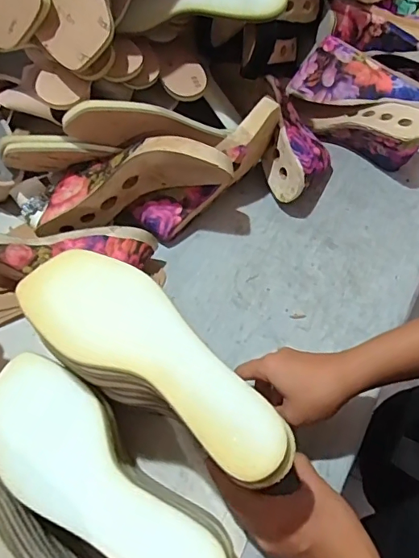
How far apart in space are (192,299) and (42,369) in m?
0.188

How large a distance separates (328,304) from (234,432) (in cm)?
24.9

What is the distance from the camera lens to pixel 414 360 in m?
0.395

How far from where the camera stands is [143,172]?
0.556 meters

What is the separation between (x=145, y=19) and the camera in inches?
20.33

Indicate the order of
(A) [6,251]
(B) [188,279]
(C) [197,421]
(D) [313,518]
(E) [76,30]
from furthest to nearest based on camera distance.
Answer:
(B) [188,279], (A) [6,251], (E) [76,30], (D) [313,518], (C) [197,421]

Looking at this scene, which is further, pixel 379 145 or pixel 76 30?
pixel 379 145

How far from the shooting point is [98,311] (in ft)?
1.327

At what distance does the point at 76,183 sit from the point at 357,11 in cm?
44.4

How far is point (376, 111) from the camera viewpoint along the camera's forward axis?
0.593m

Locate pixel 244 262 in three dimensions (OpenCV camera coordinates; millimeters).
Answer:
(44, -22, 598)

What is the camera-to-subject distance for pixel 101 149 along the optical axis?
1.855 feet

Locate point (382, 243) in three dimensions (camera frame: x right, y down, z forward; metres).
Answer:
(0.216, -0.044, 0.589)

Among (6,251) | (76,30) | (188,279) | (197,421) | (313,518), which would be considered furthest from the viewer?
(188,279)

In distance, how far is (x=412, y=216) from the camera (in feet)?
1.972

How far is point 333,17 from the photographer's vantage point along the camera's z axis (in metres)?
0.620

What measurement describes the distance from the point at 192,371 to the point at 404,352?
0.172 metres

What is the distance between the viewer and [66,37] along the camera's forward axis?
48.1 cm

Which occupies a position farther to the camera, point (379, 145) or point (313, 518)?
point (379, 145)

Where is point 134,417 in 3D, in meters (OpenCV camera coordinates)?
(-0.074, 0.137, 0.538)

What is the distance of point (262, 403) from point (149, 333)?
0.326 feet

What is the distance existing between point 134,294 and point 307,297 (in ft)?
0.779
